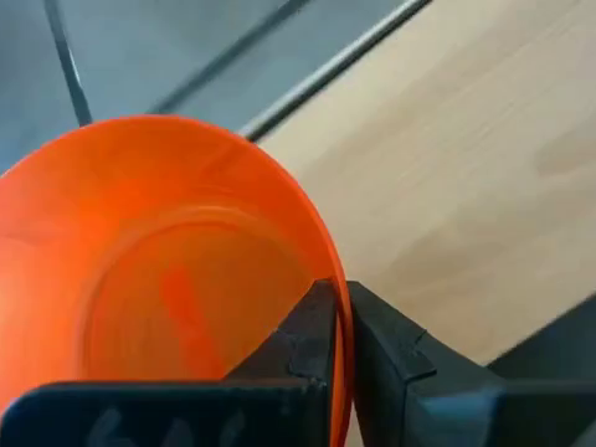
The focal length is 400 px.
From this vantage point, how far off is pixel (10, 102) (centimetres)?
221.0 cm
Estimate the distance between the camera and the orange-red bowl at (137, 260). Report lengths in centimetres.
14.7 cm
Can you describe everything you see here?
A bright orange bowl fills the lower left, with its rim between the dark jaws of a gripper. Behind it is a pale wooden surface, and beyond that a grey area crossed by dark lines. The view is close up and somewhat blurry.
Please compare pixel (342, 128) and pixel (50, 118) and say which is nearer to the camera.
pixel (342, 128)
please estimate depth for pixel (78, 283)
Report lengths in centimetres.
14.7 cm
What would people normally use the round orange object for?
It's a bowl, normally used to hold or serve food.
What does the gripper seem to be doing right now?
It seems to be gripping a bowl by its rim.
